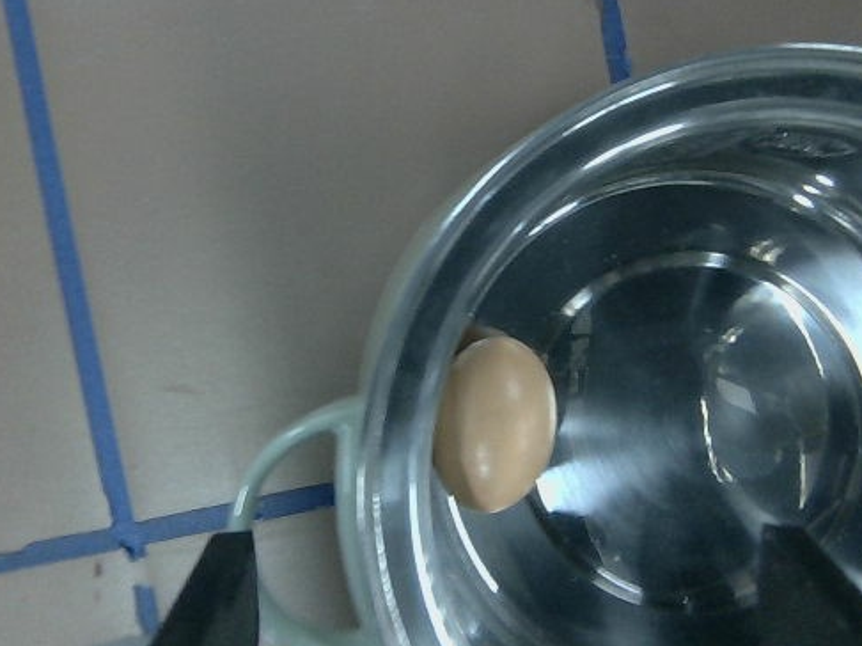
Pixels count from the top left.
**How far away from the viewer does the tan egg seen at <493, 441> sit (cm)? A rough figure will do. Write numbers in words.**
twenty-seven centimetres

